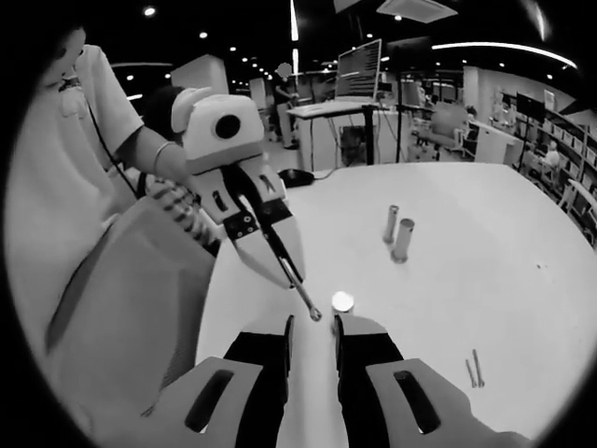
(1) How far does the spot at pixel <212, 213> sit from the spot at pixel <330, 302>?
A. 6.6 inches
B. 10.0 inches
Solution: A
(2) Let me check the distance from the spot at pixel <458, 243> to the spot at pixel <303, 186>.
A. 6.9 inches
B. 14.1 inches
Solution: B
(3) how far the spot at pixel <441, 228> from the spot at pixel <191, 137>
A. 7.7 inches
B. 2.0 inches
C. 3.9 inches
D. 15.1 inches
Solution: D
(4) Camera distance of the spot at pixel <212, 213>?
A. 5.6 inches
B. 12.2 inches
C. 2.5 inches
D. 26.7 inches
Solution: A
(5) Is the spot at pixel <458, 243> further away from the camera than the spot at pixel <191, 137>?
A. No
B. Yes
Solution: B
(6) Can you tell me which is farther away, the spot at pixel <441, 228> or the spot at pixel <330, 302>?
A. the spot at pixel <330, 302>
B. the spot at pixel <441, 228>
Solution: B
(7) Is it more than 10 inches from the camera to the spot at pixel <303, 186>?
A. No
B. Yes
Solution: B
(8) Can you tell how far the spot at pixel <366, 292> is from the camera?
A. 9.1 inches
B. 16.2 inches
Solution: A
